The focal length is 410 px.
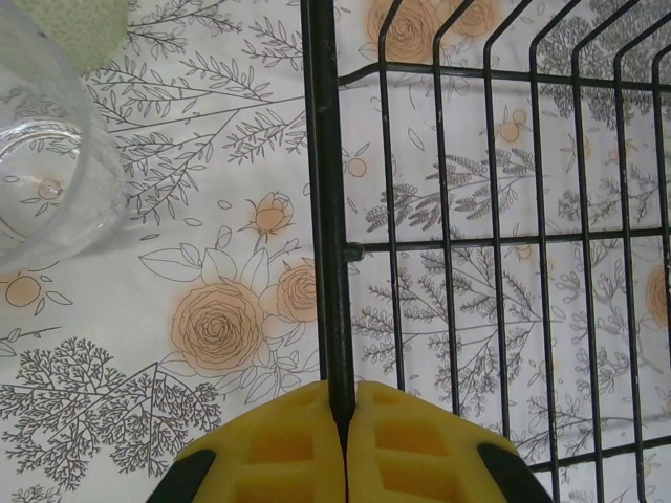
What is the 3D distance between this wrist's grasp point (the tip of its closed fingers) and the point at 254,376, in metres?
0.101

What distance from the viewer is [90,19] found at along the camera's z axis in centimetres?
15.6

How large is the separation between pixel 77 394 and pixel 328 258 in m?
0.149

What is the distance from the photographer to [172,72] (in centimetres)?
18.0

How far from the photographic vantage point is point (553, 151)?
0.227m

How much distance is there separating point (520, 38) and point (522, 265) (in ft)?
0.414

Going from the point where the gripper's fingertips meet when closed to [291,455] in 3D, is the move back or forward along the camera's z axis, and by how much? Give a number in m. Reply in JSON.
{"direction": "back", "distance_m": 0.022}

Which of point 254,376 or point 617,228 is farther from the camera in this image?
point 617,228

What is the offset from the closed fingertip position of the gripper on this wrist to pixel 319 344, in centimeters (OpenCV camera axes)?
(-1.1, 0.8, 9.4)

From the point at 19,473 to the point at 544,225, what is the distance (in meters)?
0.266

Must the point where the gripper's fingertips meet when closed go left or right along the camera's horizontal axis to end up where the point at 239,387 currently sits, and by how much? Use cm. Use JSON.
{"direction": "left", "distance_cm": 4.6}

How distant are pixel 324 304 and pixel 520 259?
17.2 centimetres

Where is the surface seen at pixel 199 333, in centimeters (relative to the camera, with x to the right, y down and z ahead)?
(-6.1, 3.6, 17.9)

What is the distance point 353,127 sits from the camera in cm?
20.0

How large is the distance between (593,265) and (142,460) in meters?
0.250

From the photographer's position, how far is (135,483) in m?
0.170

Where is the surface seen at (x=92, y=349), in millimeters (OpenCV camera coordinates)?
(-103, 41, 168)

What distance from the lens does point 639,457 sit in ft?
0.755

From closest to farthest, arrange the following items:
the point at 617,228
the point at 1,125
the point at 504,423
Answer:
1. the point at 1,125
2. the point at 504,423
3. the point at 617,228

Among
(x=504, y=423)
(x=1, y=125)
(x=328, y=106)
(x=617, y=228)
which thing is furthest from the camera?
(x=617, y=228)

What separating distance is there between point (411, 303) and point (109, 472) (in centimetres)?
15.1

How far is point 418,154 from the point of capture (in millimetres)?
207

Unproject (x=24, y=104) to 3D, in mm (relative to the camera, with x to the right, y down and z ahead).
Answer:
(-129, -61, 166)

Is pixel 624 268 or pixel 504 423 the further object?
pixel 624 268

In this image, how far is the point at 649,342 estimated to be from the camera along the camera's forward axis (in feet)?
0.781

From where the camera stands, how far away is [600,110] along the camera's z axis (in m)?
0.236

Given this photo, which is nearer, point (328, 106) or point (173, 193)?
point (328, 106)
